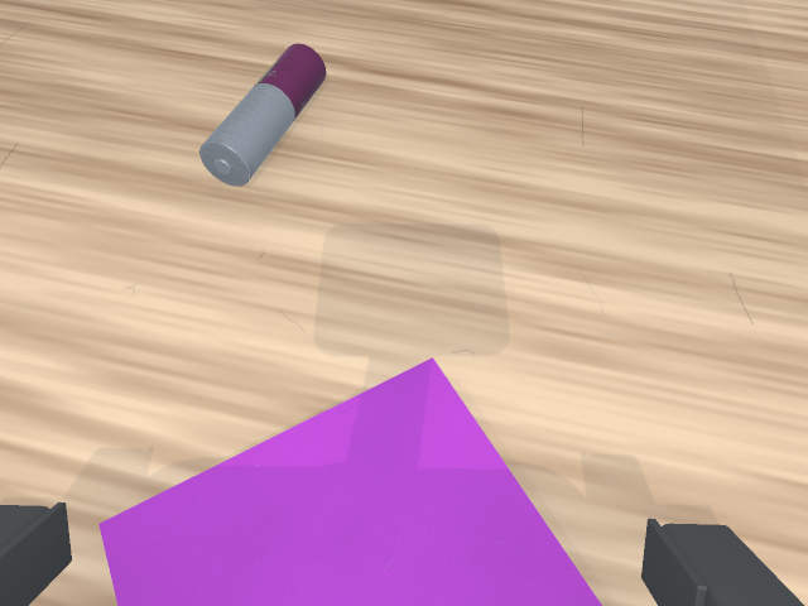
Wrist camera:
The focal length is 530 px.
How much reach is still needed along the approach axis to get level with the battery? Give it in cm.
Answer:
10.5
How far is the battery displaced sideways from the gripper fingers? Give it in cm. Positive means right.
Answer:
-4.2
sideways and vertical correction to aim the gripper at the spot at pixel x=764, y=82? Give it in cm. Count right and down as positive.
Answer:
(16.5, -11.2)
Give me the fingertip distance to the spot at pixel x=56, y=419. Give it in cm.
Answer:
9.0
Is the spot at pixel x=772, y=504 beyond where the jaws end up after a 2 centimeters advance along their pointing direction? Write 1 for yes and 0 for no.
Answer:
1
Operator question: is the spot at pixel x=772, y=504 on the right of the gripper? Write 1 for yes and 0 for no.
Answer:
1
What's the vertical misalignment between the gripper heading and the battery, seen in the wrist cam? Give it in cm. Positive means down.
Answer:
-8.9
